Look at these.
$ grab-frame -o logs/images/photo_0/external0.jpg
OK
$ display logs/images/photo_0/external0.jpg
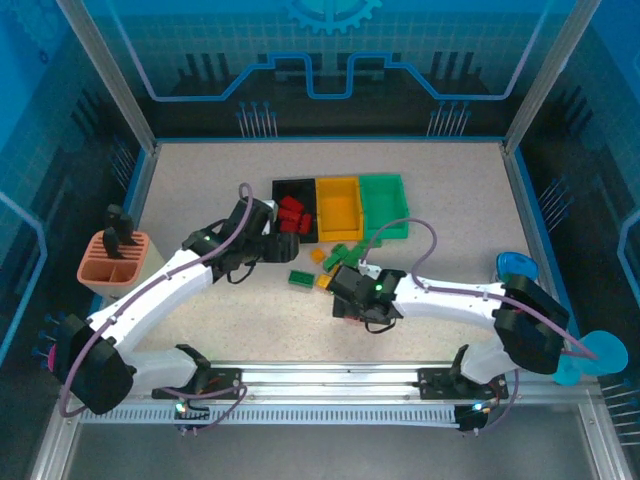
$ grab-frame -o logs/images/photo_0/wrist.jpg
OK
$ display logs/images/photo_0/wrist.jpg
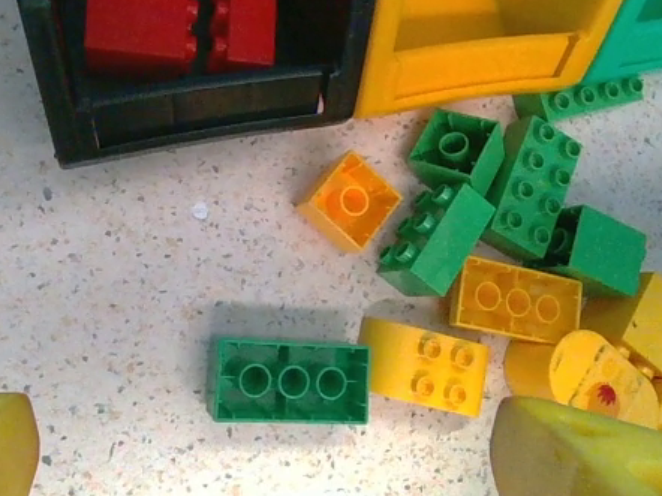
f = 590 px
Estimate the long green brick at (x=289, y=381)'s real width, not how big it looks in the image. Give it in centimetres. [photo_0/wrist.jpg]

Approx. 3.2 cm

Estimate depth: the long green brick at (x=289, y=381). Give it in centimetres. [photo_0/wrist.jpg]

Approx. 23.8 cm

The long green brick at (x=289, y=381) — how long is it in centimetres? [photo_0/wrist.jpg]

Approx. 6.7 cm

